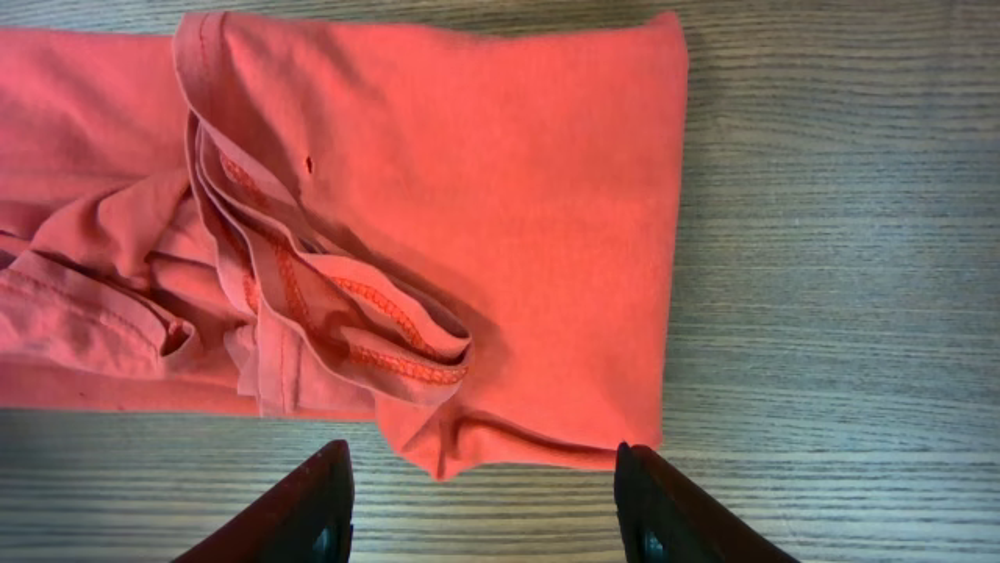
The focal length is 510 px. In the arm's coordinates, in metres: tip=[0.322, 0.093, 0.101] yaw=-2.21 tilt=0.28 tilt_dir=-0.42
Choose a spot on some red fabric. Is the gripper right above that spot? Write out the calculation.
Red fabric: pixel (338, 213)
Spot straight below the gripper: (511, 341)
Error right in the picture ≈ -0.061 m
Error up in the picture ≈ 0.044 m
Picture right, in the arm's axes = (cos(yaw), sin(yaw)) = (cos(-2.21), sin(-2.21)) = (-0.597, -0.803)
Picture up, in the arm's axes = (-sin(yaw), cos(yaw)) = (0.803, -0.597)
Move = error right × picture right + error up × picture up = -0.061 × (-0.597, -0.803) + 0.044 × (0.803, -0.597) = (0.072, 0.023) m
Target = tip + move = (0.322, 0.093) + (0.072, 0.023) = (0.394, 0.116) m
Distance to move = √(0.072² + 0.023²) = 0.076 m
Lined up (within 0.02 m)? 0.076 ≥ 0.02, so no
